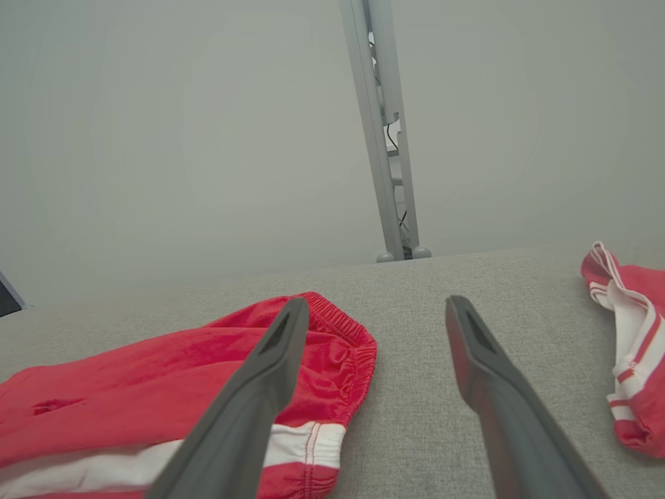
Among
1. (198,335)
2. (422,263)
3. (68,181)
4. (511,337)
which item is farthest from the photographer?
(68,181)

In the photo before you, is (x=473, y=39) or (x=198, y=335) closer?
(x=198, y=335)

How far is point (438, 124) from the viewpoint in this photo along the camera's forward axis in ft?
1.932

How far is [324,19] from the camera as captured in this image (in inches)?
21.68

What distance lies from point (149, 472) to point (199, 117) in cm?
60.4

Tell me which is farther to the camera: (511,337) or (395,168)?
(395,168)

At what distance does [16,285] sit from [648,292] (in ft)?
3.972

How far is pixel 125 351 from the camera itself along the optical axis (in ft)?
0.980

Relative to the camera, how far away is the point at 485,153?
0.588 meters

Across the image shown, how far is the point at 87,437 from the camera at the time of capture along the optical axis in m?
0.201

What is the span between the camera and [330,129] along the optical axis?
2.046 ft

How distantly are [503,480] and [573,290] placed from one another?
269 mm

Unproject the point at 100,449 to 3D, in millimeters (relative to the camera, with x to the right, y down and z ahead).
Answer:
(-128, 111, 200)

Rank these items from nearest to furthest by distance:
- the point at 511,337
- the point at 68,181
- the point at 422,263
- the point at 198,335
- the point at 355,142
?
the point at 511,337, the point at 198,335, the point at 422,263, the point at 355,142, the point at 68,181

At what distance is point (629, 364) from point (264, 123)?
62.1 centimetres

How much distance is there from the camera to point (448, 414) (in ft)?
0.626

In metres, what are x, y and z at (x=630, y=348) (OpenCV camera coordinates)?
(0.170, 0.057, 0.176)

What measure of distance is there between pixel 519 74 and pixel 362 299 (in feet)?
1.544

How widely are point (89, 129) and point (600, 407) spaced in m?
0.860

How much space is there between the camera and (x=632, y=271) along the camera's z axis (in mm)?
237

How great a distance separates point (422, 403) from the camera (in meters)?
0.203

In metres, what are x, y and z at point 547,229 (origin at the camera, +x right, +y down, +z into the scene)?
(0.415, -0.038, 0.620)
